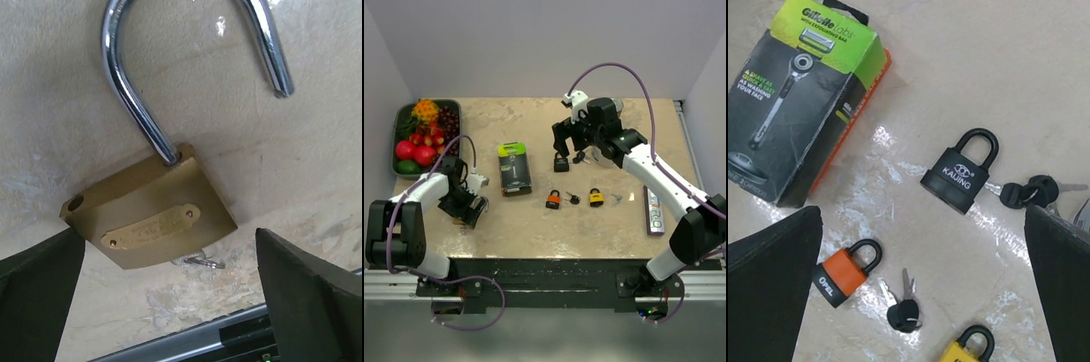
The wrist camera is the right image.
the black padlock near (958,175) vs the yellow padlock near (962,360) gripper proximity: The black padlock.
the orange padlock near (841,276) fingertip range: 229 mm.
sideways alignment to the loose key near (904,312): Left by 20 mm.
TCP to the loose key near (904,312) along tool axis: 31 mm.
